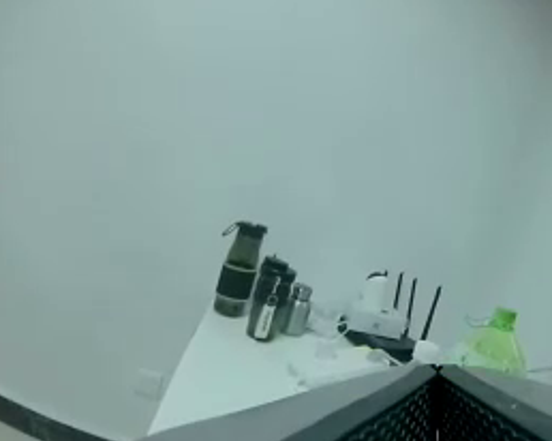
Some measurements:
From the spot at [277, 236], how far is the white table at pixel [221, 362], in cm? around 46 cm
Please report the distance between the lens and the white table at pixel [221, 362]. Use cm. around 68 cm
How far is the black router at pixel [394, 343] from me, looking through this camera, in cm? around 85 cm
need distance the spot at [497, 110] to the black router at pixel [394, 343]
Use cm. around 96 cm
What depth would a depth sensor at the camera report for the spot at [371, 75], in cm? around 101 cm
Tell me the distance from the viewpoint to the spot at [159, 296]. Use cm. around 108 cm
